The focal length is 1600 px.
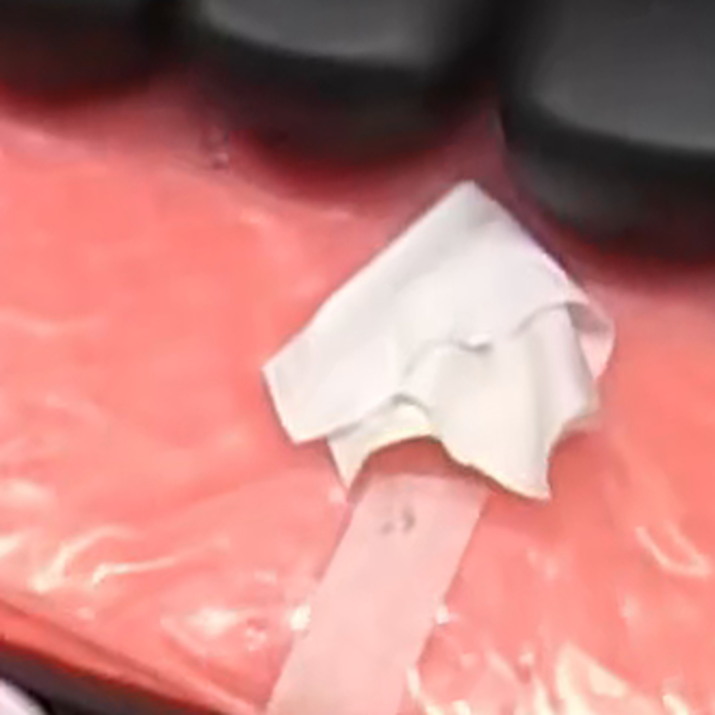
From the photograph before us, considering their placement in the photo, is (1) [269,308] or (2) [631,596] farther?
(1) [269,308]

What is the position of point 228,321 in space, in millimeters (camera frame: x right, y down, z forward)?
(-23, -7, 291)

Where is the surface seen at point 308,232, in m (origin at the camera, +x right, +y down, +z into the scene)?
(-0.009, -0.023, 0.299)

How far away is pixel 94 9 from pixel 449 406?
0.338 ft

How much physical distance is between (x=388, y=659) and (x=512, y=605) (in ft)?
0.07

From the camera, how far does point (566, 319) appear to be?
0.28m

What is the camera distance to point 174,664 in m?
0.26

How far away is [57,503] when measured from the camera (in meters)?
0.28

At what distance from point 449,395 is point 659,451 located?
36 mm

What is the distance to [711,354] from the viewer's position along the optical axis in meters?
0.27

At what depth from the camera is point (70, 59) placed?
0.31 m

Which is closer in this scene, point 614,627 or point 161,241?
point 614,627

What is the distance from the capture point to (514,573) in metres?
0.26

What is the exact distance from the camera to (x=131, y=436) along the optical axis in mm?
282

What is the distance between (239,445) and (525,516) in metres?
0.05

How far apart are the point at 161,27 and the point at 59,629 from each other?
0.11 meters

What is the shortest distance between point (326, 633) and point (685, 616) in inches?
2.24

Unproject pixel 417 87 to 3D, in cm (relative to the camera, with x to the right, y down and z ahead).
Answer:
(1.1, -4.9, 28.9)

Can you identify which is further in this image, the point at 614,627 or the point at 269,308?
the point at 269,308

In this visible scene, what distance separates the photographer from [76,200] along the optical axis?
0.31 meters

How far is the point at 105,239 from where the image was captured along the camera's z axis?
302mm
